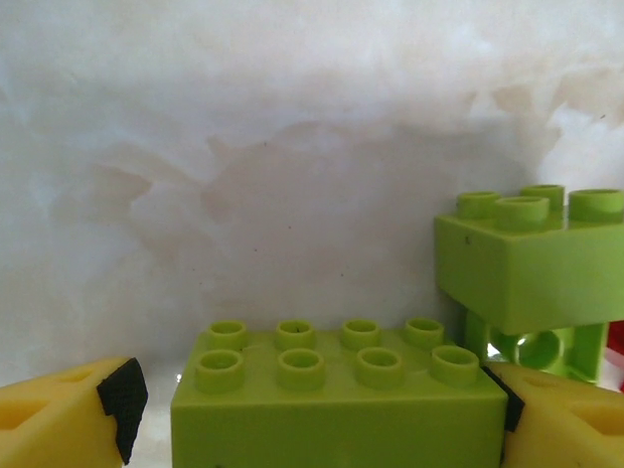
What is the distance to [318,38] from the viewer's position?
0.09 m

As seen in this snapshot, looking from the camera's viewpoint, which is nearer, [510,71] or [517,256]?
[517,256]

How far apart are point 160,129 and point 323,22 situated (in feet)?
0.15

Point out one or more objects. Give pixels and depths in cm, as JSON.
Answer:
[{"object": "lime brick", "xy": [337, 407], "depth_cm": 7.0}]

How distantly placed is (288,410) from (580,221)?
6.6 cm

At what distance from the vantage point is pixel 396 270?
0.10m

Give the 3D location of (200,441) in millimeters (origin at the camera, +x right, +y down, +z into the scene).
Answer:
(-20, 37, 69)

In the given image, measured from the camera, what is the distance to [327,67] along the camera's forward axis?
9.2 cm

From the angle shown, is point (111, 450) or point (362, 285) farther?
point (362, 285)

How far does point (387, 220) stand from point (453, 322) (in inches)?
1.33

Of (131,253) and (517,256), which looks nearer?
(517,256)

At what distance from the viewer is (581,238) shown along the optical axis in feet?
0.24

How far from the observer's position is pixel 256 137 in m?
0.09

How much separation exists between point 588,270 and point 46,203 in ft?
0.38

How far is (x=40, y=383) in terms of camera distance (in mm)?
75

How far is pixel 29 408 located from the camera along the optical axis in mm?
70

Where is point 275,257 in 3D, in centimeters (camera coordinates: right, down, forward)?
(-0.9, 0.6, 9.8)

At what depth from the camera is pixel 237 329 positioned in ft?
0.31
